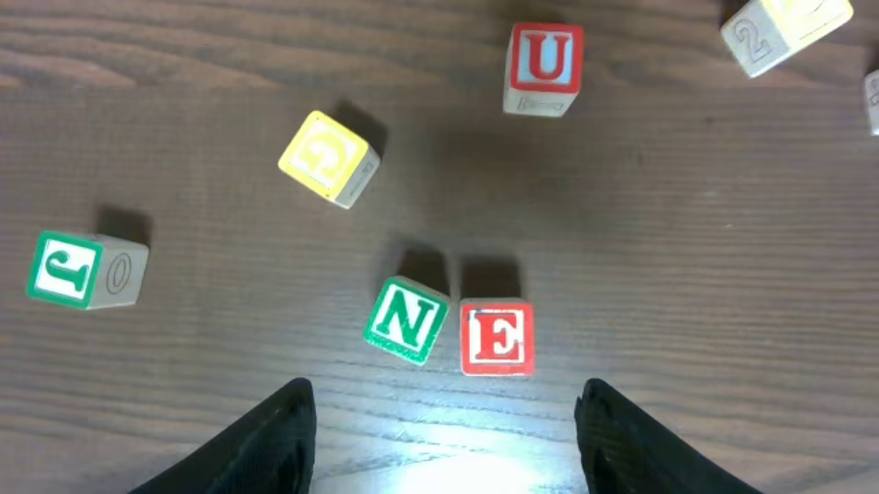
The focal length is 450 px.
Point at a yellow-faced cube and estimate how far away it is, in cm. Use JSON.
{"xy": [331, 159], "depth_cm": 19.2}
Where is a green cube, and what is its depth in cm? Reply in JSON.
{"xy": [409, 310], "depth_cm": 18.8}
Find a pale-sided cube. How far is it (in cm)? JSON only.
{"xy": [544, 50], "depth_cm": 19.0}
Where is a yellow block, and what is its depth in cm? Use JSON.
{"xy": [806, 25], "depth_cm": 18.5}
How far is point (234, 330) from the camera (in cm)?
22.2
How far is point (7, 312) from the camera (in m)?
0.227
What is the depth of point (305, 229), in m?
0.222
